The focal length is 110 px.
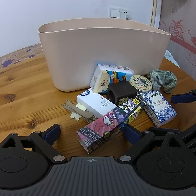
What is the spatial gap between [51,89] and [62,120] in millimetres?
84

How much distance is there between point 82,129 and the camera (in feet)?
0.437

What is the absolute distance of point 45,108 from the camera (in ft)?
0.603

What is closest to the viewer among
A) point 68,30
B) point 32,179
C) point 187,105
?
point 32,179

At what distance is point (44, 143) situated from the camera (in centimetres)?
7.6

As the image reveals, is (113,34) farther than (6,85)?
No

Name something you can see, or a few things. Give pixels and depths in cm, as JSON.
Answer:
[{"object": "beige bin", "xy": [103, 60], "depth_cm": 17.8}, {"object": "green checked cloth", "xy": [163, 80], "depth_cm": 19.7}, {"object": "blue-patterned tissue pack", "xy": [158, 108], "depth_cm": 16.3}, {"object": "rainbow tissue pack", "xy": [107, 78], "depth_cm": 17.7}, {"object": "round tin", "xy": [141, 83], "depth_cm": 21.2}, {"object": "white box", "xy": [95, 104], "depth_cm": 17.5}]

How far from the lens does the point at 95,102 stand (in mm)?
177

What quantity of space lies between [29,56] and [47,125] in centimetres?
33.6

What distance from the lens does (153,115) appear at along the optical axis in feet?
0.538

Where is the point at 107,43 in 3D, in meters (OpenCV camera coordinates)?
(0.015, -0.082, 0.156)

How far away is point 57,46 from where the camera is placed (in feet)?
0.452

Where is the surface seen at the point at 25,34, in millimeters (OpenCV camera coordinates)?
(-359, -326, 413)

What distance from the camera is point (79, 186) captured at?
3.9 centimetres

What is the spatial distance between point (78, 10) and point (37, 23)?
0.722 feet

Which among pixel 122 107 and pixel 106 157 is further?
pixel 122 107

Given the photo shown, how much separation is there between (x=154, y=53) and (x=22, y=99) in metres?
0.297

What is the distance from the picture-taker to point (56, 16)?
16.92 inches
